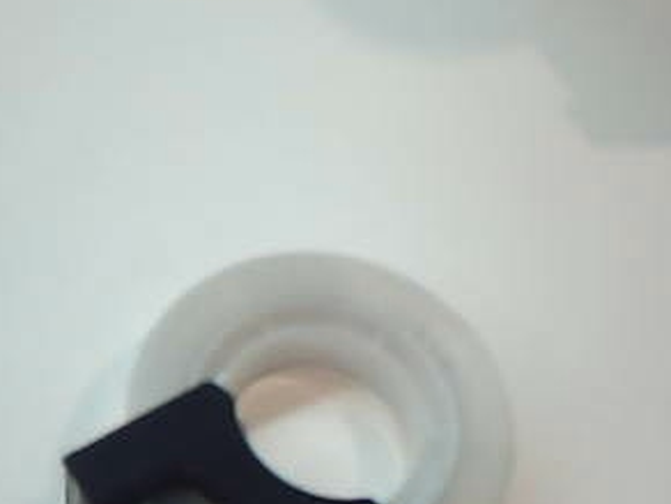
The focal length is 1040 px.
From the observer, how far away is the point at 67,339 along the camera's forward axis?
14.4 cm

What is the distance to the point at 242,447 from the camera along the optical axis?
0.123 metres

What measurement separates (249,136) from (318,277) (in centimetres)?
3.3

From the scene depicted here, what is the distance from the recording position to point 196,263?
0.505 feet

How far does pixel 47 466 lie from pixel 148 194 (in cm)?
4.5

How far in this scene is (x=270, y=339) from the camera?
0.143 meters

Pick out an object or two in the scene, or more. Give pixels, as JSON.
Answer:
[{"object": "transparent tape", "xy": [325, 394]}]

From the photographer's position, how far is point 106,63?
0.174m

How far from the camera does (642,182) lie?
0.571ft

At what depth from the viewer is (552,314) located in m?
0.157

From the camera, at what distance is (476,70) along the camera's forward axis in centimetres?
18.4

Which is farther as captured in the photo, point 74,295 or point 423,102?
point 423,102

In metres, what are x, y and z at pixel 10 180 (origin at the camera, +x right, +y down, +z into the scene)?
(-0.049, -0.011, 0.158)

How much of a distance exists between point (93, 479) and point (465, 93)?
0.313 feet

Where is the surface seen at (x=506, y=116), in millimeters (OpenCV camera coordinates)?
(29, -23, 179)

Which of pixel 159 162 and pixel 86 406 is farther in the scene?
pixel 159 162

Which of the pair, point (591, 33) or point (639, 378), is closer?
point (639, 378)
